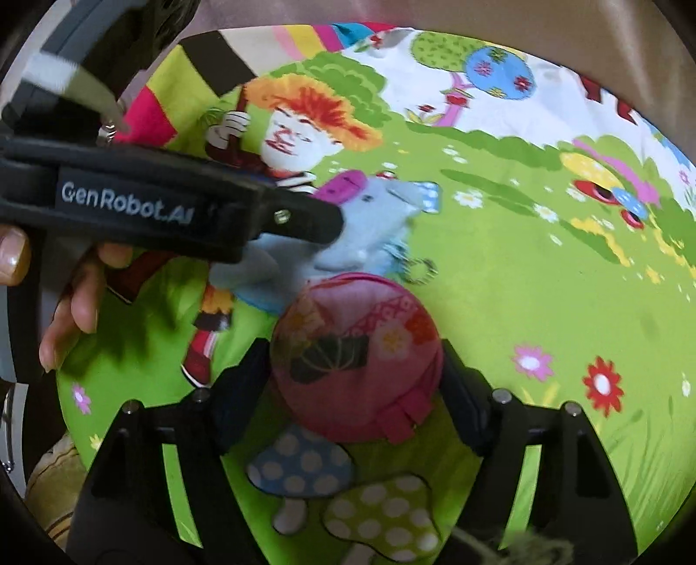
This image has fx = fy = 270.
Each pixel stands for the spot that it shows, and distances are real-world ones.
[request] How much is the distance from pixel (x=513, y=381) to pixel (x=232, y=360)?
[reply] 148 millimeters
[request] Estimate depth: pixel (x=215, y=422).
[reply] 65 millimeters
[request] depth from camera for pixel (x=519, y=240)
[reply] 147 millimeters
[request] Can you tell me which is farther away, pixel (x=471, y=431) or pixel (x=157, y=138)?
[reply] pixel (x=157, y=138)
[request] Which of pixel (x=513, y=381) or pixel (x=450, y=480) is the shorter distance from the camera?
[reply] pixel (x=450, y=480)
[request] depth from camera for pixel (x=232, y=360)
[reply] 132 millimeters
